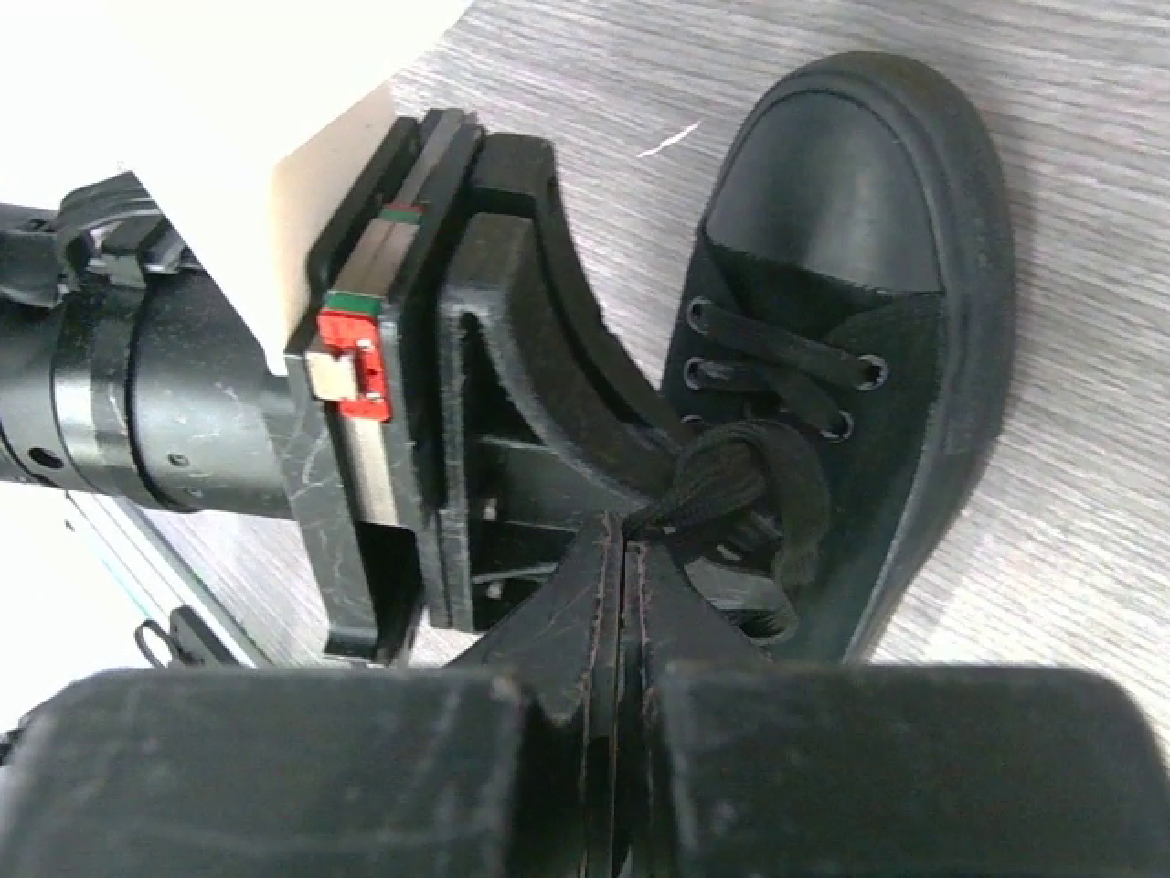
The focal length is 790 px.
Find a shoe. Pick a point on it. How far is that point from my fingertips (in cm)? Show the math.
Where the fingertips would meet: at (624, 531), depth ~ 14.9 cm
Shoe: at (843, 328), depth ~ 19.0 cm
Forward = object depth - fingertip depth = 19.0 - 14.9 = 4.1 cm
Right of the fingertips ~ 5.2 cm
Down from the fingertips ~ -4.4 cm
Total distance = sqrt(forward**2 + right**2 + down**2) = sqrt(4.1**2 + 5.2**2 + (-4.4)**2) = 8.0 cm
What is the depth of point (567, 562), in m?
0.114
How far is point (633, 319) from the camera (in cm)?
28.2
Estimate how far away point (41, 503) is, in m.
0.668
